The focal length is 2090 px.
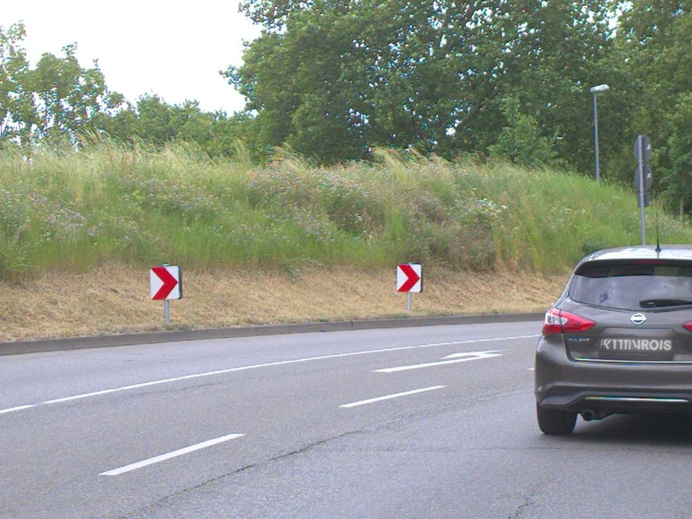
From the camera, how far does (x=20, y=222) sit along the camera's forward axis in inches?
1302

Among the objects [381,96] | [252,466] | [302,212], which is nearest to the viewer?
[252,466]

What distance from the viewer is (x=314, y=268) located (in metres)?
38.8

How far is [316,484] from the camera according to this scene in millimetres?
13019

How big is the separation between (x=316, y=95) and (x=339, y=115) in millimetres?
4872

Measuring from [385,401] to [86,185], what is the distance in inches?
707

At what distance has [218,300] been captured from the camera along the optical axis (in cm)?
3528

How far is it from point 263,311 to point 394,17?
110 feet

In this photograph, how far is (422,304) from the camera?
131ft

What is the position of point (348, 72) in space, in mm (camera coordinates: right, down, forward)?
(84, -6259, 70078)

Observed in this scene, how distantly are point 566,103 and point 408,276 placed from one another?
3661 cm

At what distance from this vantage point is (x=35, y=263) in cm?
3202

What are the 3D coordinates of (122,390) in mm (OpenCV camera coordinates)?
(-2197, 1282, 20462)

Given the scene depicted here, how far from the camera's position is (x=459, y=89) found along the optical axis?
7012 cm

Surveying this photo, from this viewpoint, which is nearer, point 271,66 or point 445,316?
point 445,316

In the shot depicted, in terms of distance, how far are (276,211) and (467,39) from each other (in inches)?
1445

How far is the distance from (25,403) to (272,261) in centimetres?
1968

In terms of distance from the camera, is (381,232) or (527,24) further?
(527,24)

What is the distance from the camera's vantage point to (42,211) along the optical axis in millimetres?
33701

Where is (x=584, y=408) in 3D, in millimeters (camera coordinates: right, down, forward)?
(1752, 1090, 15360)

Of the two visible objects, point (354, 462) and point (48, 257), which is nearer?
point (354, 462)

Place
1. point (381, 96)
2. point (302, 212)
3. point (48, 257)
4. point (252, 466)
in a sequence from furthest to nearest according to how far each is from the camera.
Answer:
point (381, 96) → point (302, 212) → point (48, 257) → point (252, 466)

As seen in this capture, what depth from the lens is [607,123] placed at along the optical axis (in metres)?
74.2
